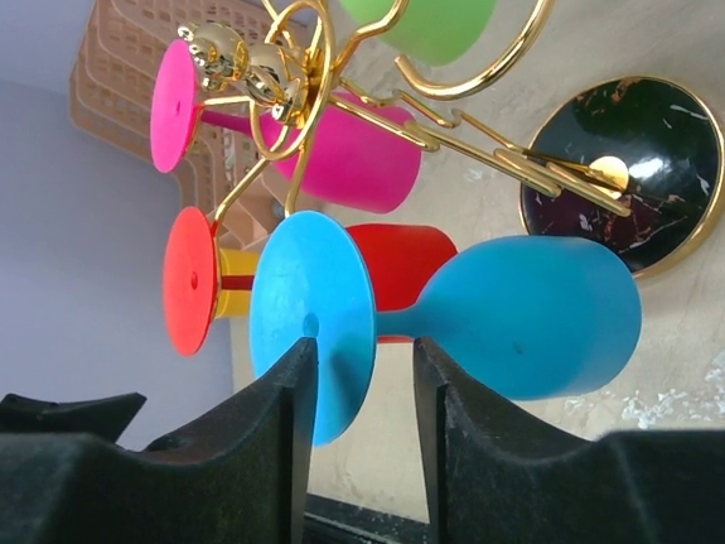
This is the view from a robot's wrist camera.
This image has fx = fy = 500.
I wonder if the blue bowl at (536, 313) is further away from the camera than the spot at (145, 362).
no

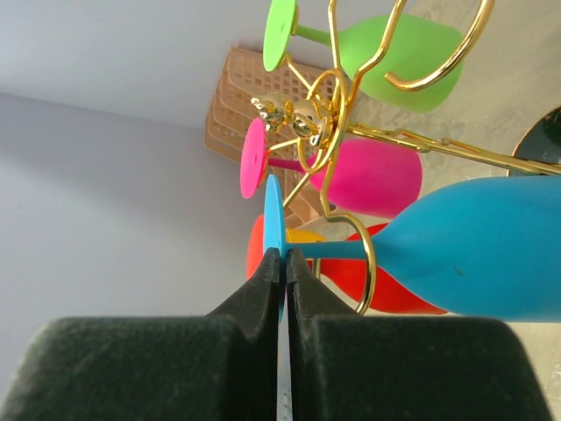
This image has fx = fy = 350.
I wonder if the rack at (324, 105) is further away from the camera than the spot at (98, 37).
no

